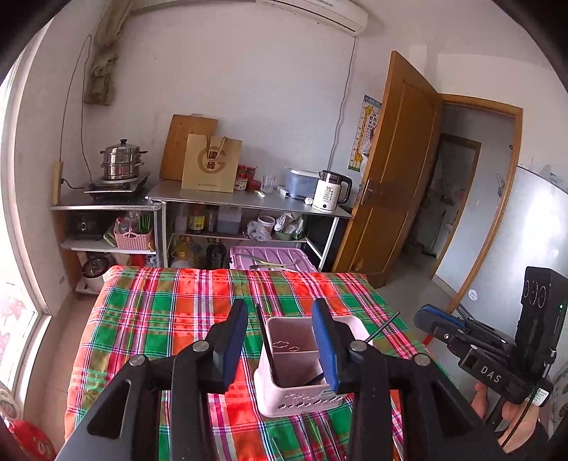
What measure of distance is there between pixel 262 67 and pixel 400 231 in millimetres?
1715

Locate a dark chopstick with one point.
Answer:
(266,345)

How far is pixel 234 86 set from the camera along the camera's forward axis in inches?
44.76

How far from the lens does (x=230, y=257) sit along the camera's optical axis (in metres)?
1.385

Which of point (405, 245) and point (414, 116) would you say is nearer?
point (414, 116)

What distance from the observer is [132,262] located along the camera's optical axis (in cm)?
123.5

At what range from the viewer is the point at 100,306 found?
338mm

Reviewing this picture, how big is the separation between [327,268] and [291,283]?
1.027 m

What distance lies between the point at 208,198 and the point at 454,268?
289.8 centimetres

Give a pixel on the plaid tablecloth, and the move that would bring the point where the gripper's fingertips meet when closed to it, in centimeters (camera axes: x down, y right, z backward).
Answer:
[159,319], offset (11.1, -24.7, -24.7)

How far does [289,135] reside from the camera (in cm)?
141.8

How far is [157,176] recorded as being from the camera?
125.8 centimetres

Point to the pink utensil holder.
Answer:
(298, 394)

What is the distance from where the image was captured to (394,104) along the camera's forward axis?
1.046 meters

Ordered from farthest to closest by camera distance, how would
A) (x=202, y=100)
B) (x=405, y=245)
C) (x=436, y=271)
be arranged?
(x=405, y=245)
(x=436, y=271)
(x=202, y=100)

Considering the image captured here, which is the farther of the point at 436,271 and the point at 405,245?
the point at 405,245

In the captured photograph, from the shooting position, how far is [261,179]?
1514mm

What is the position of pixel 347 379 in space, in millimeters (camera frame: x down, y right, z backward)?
(45, 22, -62)

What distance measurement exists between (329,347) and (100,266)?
5.004ft

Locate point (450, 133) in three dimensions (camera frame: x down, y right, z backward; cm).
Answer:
(-162.3, 238.2, -204.9)
